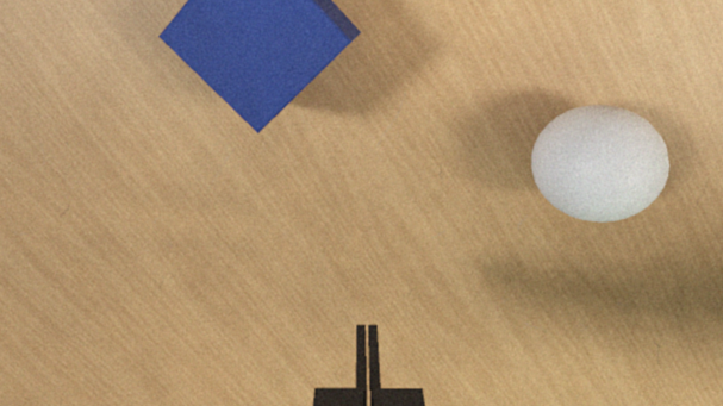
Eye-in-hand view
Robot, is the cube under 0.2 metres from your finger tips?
Yes
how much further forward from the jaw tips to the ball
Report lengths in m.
0.014 metres
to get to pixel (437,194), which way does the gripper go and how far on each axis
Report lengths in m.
Right 0.032 metres / up 0.026 metres / forward 0.058 metres
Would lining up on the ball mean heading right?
Yes
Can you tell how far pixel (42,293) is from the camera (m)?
0.233 metres
